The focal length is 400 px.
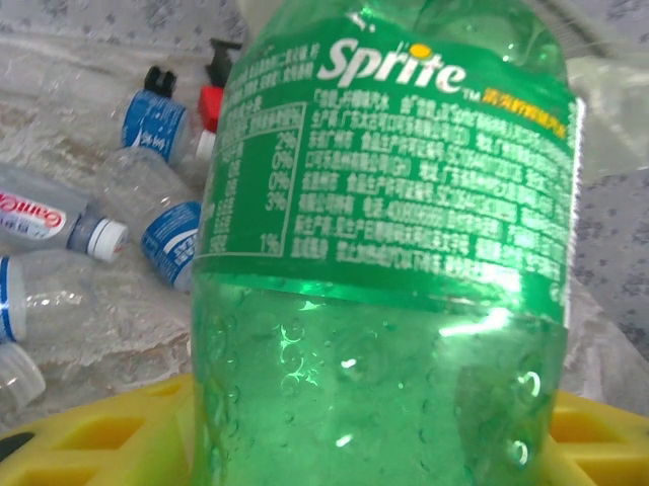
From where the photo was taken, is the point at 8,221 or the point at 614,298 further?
the point at 614,298

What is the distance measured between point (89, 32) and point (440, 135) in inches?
24.22

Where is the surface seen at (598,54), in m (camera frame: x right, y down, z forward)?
(0.193, -0.136, 0.282)

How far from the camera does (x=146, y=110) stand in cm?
37.4

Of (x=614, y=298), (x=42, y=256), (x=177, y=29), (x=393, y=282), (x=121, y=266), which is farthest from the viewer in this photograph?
(x=614, y=298)

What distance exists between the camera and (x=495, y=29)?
0.061m

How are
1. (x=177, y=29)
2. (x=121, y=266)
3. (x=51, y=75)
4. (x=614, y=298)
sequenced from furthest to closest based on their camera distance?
(x=614, y=298), (x=177, y=29), (x=51, y=75), (x=121, y=266)

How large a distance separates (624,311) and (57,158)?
827mm

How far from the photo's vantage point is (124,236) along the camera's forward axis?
321 mm

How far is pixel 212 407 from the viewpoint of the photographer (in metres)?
0.065

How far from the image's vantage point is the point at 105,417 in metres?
0.070

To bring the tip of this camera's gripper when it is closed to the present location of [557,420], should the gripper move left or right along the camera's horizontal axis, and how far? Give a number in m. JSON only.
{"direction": "right", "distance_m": 0.038}

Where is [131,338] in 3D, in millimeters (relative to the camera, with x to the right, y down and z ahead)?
(-154, 74, 307)

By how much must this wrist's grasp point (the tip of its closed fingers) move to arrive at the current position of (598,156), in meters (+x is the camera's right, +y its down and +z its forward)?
(0.125, -0.076, 0.092)

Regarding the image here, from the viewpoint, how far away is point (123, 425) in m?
0.069

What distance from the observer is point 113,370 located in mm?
289

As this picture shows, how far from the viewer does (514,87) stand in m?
0.060

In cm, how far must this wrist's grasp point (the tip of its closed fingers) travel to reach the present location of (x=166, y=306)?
27.8

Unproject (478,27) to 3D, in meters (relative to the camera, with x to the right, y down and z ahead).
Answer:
(0.023, -0.033, 0.061)

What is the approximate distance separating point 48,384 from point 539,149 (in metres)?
0.324

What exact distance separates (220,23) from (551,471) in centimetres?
67.1

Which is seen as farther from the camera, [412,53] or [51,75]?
[51,75]

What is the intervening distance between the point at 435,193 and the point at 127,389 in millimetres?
302

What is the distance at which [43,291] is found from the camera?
0.819 feet

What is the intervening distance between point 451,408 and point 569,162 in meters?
0.044

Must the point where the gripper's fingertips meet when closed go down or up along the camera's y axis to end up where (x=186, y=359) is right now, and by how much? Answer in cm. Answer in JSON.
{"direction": "down", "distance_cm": 5.7}

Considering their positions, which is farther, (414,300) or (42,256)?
(42,256)
